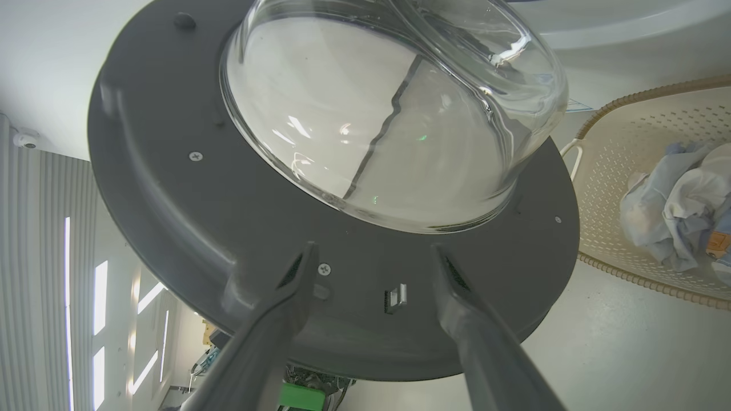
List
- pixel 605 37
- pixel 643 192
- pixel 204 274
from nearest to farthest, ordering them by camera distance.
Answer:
pixel 204 274 < pixel 605 37 < pixel 643 192

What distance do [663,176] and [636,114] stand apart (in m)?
0.09

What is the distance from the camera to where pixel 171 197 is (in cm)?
13.1

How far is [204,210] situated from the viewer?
0.13 m

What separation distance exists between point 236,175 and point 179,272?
56 millimetres

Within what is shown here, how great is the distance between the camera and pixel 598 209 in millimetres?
413

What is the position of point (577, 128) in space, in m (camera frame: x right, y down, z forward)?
(0.412, -0.150, 0.545)

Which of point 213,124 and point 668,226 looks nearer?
point 213,124

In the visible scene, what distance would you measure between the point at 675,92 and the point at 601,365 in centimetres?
38.6

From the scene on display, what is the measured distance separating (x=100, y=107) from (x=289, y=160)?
0.10 meters

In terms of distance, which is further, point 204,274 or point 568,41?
point 568,41

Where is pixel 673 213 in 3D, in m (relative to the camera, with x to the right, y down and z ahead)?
(0.350, 0.009, 0.309)

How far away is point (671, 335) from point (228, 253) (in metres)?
0.53

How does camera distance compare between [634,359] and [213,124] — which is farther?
[634,359]

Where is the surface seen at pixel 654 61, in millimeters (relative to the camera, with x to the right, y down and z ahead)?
(322, -161, 300)

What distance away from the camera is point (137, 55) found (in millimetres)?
161

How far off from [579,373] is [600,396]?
0.133ft

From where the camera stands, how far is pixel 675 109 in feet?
1.06

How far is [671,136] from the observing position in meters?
0.36

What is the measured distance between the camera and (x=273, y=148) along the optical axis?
17.0 cm

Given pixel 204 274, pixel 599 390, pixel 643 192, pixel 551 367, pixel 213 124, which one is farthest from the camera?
pixel 551 367

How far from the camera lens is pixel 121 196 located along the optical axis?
12.7 cm

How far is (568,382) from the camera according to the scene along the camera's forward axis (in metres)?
0.45
